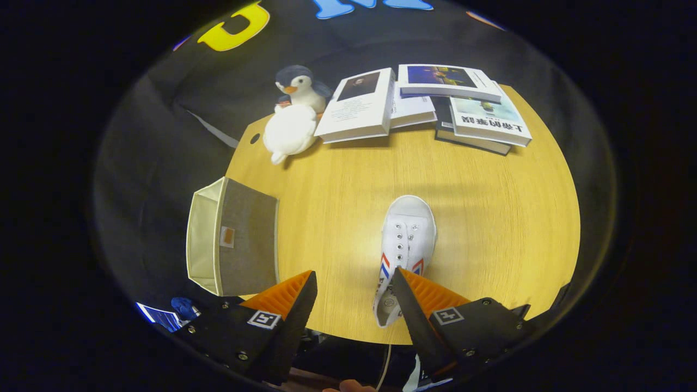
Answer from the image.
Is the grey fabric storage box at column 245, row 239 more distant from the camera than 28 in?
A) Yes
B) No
B) No
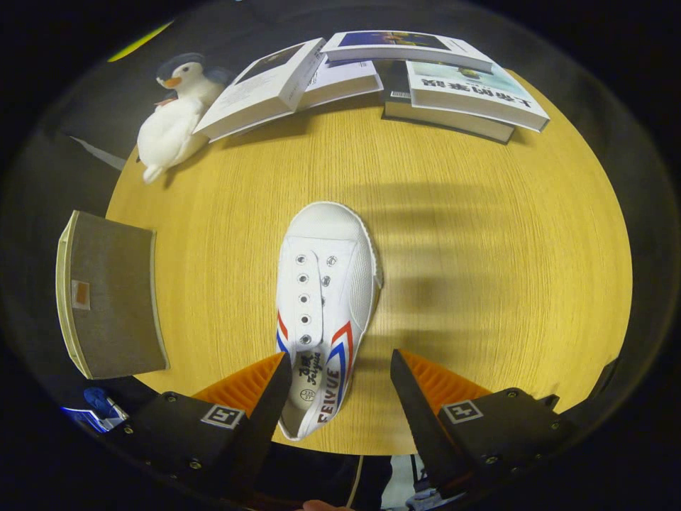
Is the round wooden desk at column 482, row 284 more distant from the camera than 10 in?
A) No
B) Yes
A) No
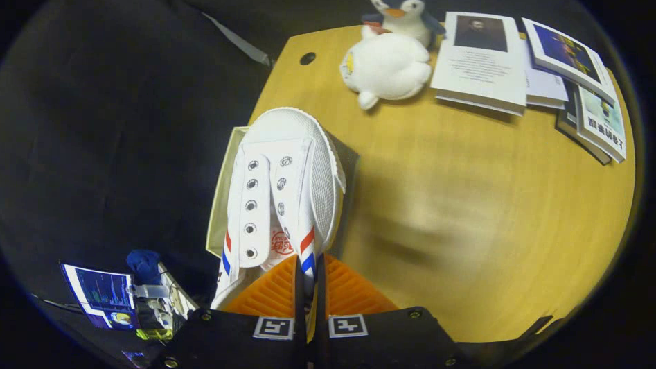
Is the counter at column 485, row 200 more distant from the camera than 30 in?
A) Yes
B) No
B) No
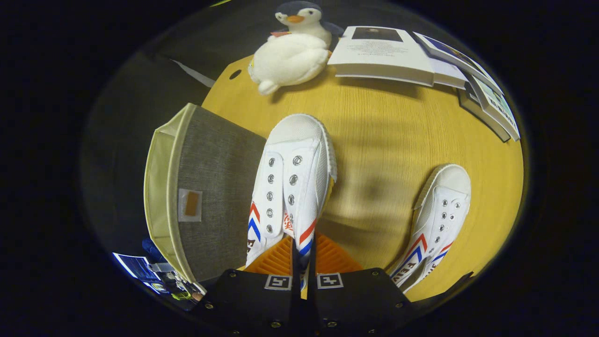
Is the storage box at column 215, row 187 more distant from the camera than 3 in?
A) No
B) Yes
B) Yes
